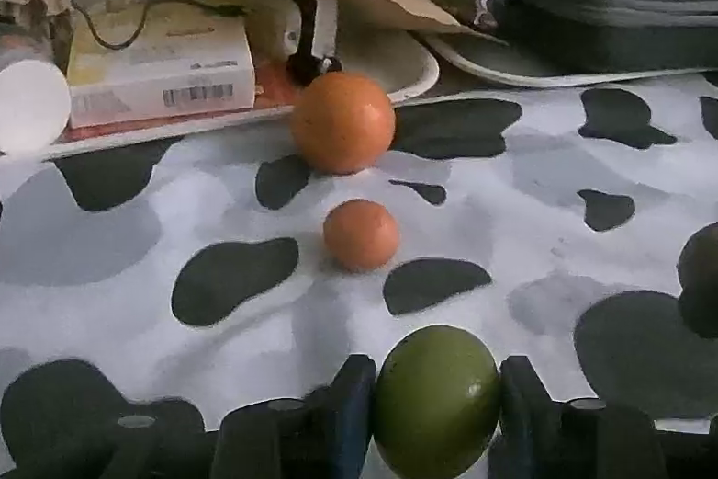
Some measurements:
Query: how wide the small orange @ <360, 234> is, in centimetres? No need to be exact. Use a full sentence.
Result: The breadth of the small orange @ <360, 234> is about 3cm.
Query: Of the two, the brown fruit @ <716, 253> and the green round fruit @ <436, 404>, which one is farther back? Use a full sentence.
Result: Between the brown fruit @ <716, 253> and the green round fruit @ <436, 404>, the greater distance from the camera belongs to the brown fruit.
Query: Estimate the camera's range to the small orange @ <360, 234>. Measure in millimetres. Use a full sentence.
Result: The camera sees the small orange @ <360, 234> at a depth of 281mm.
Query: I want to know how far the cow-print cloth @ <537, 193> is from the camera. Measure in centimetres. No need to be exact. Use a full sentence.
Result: The distance between the lens and the cow-print cloth @ <537, 193> is 34cm.
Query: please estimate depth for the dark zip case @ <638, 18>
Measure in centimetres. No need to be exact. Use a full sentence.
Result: The depth of the dark zip case @ <638, 18> is 43cm.
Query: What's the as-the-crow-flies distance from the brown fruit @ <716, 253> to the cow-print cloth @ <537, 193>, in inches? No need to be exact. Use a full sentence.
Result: The distance of the brown fruit @ <716, 253> from the cow-print cloth @ <537, 193> is about 7in.
